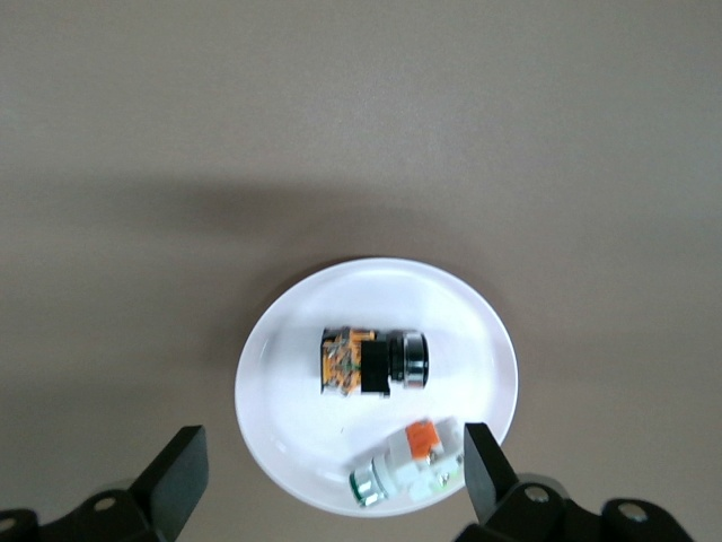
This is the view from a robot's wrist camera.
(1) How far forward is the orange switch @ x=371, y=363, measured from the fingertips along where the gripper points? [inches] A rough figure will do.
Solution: 4
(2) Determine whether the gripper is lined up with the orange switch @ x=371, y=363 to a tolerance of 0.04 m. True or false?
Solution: true
